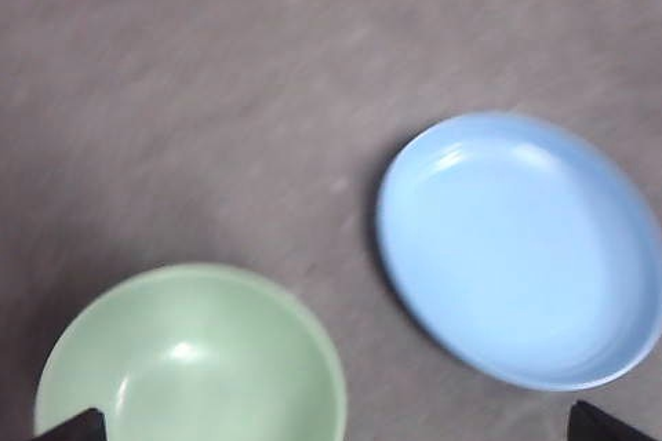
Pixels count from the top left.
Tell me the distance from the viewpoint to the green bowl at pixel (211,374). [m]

0.353 metres

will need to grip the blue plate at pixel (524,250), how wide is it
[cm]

20.2 centimetres

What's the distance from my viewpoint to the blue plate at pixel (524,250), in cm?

43.1 centimetres

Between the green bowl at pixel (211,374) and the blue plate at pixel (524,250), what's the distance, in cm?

22.6 centimetres

